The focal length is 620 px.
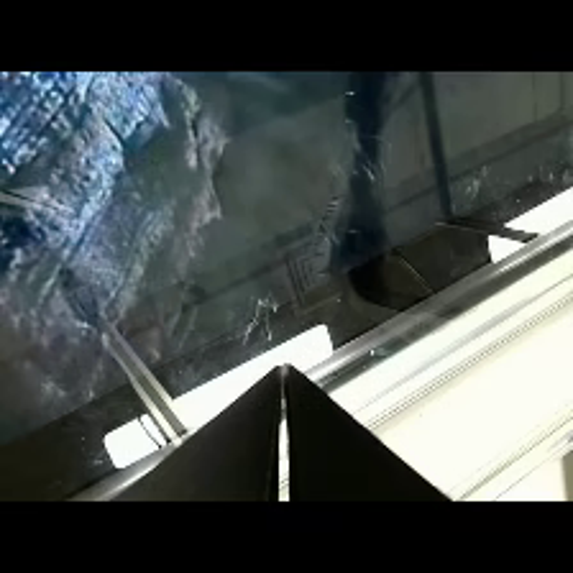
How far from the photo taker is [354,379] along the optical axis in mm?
387

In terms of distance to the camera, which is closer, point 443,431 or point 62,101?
point 62,101

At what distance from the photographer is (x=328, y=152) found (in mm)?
334

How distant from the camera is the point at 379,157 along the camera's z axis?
351 mm

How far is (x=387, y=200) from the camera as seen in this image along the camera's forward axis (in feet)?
1.19

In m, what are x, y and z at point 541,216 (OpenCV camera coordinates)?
(0.191, -0.056, 0.428)

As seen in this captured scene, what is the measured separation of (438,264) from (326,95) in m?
0.14

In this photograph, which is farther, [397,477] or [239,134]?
[239,134]

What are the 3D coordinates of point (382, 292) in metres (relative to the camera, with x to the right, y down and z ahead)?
(0.071, -0.002, 0.378)

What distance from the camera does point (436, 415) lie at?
431 mm

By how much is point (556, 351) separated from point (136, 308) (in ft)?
1.11

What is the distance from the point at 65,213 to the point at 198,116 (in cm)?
7.8

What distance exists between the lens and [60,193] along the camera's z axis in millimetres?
274

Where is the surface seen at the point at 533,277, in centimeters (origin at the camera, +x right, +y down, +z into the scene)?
(19.1, -1.4, 44.1)

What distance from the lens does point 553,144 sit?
0.41 metres

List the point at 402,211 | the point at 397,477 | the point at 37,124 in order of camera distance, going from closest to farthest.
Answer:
1. the point at 397,477
2. the point at 37,124
3. the point at 402,211

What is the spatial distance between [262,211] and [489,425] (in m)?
0.26

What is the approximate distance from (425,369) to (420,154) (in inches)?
5.64

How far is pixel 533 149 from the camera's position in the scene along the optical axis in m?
0.41

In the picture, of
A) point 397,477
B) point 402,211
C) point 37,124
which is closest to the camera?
point 397,477

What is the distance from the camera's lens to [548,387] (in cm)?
48.5

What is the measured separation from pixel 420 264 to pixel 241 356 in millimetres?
131

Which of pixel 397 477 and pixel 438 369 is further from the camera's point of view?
pixel 438 369
